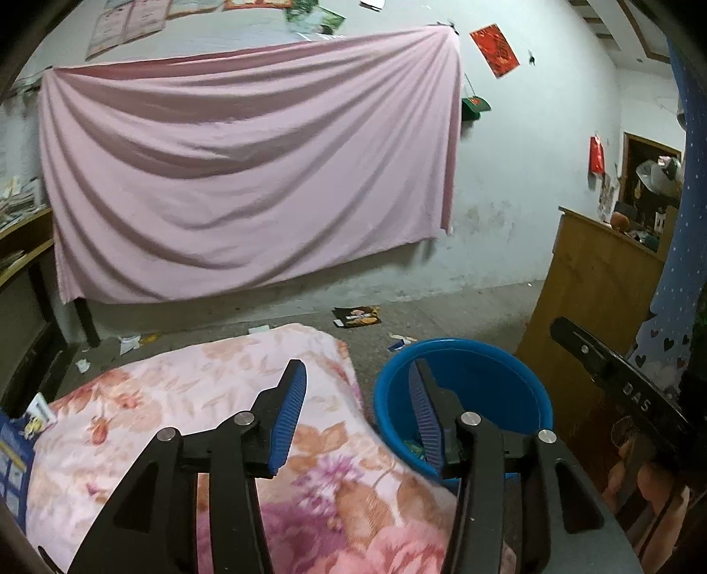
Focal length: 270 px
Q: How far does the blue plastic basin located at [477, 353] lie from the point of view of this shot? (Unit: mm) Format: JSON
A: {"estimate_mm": 427}
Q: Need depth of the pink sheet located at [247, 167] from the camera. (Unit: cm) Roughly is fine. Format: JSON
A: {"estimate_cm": 85}
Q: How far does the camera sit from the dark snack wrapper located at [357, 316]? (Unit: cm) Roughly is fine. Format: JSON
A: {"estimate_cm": 131}
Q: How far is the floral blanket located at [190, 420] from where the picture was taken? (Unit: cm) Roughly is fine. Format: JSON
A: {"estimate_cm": 22}
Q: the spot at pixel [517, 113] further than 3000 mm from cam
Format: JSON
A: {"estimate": false}
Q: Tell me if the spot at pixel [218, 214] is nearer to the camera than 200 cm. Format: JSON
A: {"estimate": true}
